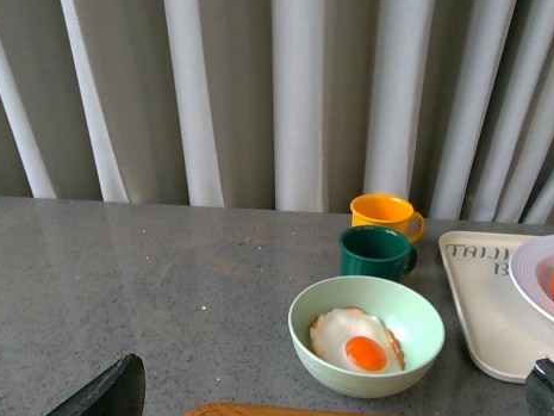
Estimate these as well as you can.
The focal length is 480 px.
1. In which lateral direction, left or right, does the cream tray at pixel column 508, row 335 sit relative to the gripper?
Right.
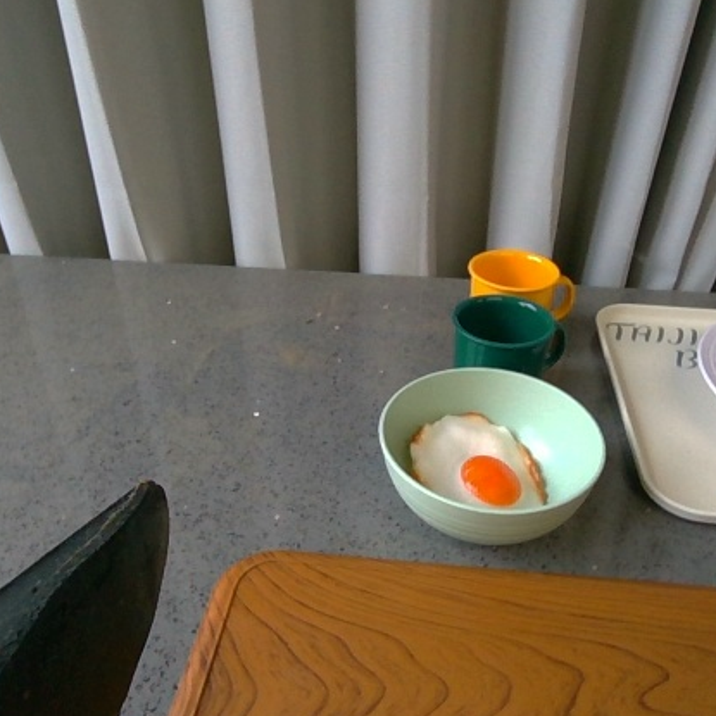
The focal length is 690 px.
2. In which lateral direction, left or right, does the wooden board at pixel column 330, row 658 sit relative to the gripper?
Left.
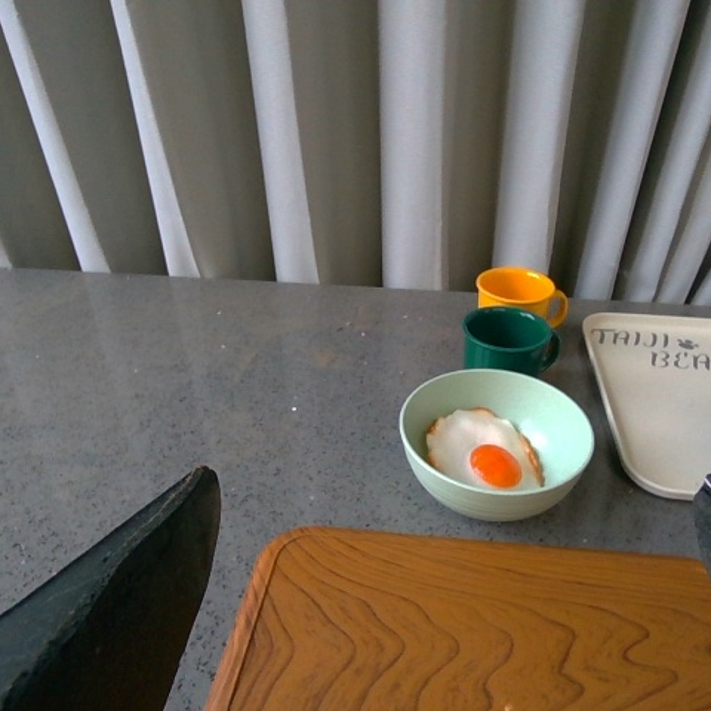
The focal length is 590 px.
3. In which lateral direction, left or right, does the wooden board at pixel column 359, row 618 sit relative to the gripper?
Left.
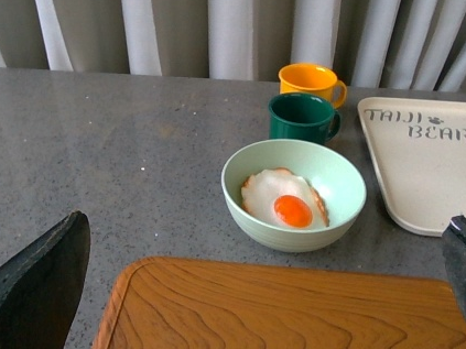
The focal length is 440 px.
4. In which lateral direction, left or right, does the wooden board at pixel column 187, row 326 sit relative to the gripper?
Left.
